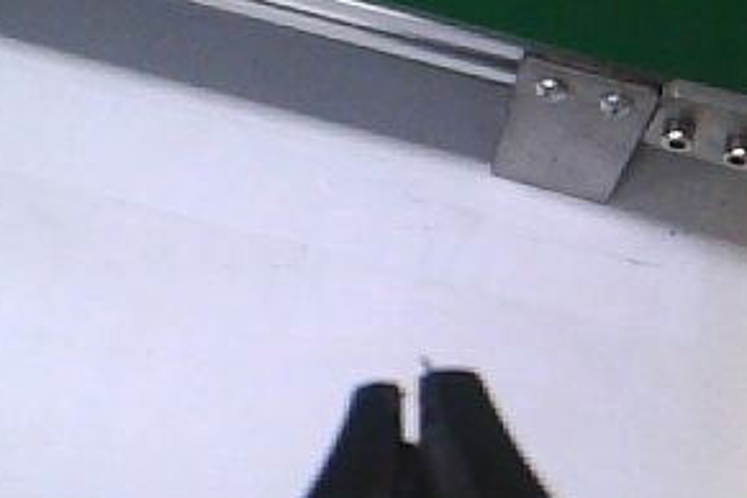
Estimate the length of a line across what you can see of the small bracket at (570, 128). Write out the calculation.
True size ≈ 3.3 cm
Endpoints: (509, 112), (635, 146)
Apparent size = √((635 - 509)² + (146 - 112)²) = 131 px
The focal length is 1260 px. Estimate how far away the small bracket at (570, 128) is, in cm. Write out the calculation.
Depth = focal length · true size / apparent size = 1260 · 3.3 / 131 = 31.7 cm
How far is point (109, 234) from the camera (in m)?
0.344
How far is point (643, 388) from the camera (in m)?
0.332
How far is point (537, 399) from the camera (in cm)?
33.0
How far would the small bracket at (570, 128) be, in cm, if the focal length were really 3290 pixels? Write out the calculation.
Depth = focal length · true size / apparent size = 3290 · 3.3 / 131 = 82.9 cm
